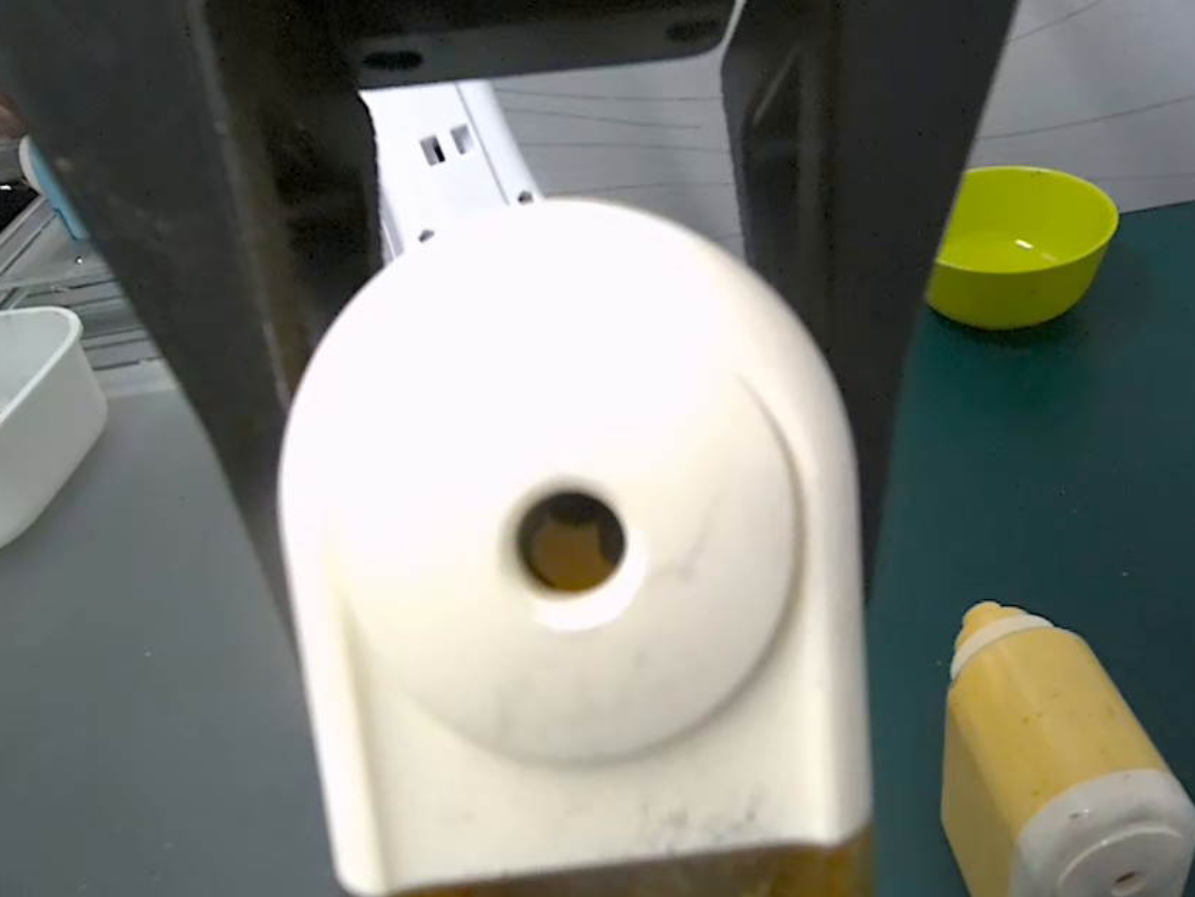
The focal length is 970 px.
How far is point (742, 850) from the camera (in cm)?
8.0
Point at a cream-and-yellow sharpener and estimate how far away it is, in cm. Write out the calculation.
Position in the image: (569, 530)
Edges: (311, 723), (862, 663)
Size in the image = √((862 − 311)² + (723 − 663)²) = 554 px
True size ≈ 4.4 cm
Distance from the camera = focal length × true size ÷ size in the image = 970 × 4.4 ÷ 554 = 7.7 cm
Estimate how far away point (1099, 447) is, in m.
0.473
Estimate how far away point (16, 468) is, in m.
0.535
